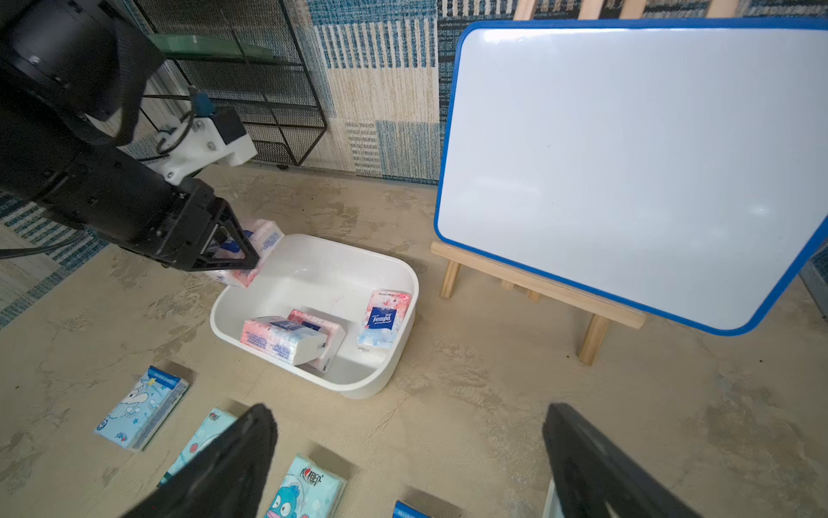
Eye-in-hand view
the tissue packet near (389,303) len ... 0.08 meters.
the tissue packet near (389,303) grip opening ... 0.05 meters.
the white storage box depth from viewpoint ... 0.46 meters.
